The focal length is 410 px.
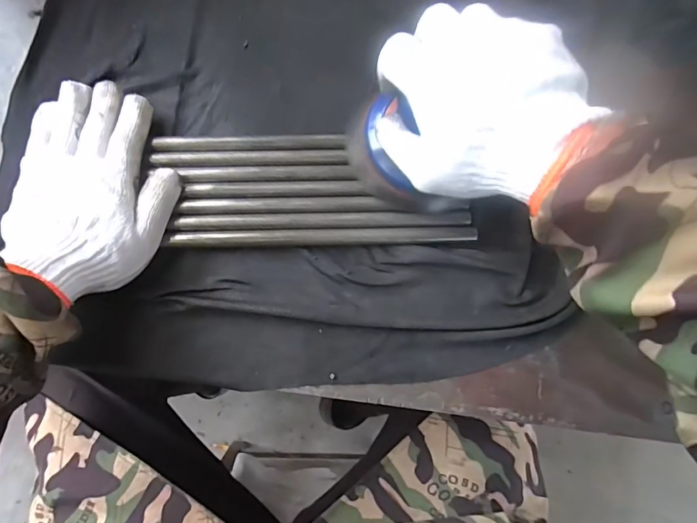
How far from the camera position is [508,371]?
1.147 feet

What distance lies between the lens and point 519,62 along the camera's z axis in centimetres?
24.9

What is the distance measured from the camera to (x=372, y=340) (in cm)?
33.7

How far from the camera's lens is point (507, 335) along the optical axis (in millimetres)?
345

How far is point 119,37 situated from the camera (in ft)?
1.175

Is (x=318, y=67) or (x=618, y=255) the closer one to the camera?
(x=618, y=255)

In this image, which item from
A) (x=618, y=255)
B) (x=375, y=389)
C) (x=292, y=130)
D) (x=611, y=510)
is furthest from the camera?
(x=611, y=510)

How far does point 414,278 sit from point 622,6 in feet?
1.090

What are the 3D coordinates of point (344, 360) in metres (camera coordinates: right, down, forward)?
(-0.005, 0.079, 0.330)

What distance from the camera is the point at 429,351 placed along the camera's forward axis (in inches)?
13.38

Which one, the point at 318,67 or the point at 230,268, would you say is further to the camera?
the point at 318,67

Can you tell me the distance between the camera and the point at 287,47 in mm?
382

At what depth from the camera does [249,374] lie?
1.041 ft

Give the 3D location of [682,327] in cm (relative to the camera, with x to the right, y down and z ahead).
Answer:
(15.5, 3.1, 20.8)

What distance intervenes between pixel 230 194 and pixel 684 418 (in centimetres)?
33.1

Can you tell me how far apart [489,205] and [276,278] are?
0.190 meters

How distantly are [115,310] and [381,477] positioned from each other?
0.303 m

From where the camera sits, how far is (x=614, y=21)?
413mm

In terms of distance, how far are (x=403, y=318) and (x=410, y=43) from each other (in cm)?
19.8

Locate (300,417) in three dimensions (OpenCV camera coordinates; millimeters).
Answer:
(-114, 368, 959)

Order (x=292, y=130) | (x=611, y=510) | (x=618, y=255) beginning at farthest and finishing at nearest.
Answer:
(x=611, y=510)
(x=292, y=130)
(x=618, y=255)

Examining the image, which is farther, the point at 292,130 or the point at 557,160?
the point at 292,130

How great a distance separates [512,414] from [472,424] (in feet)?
0.337
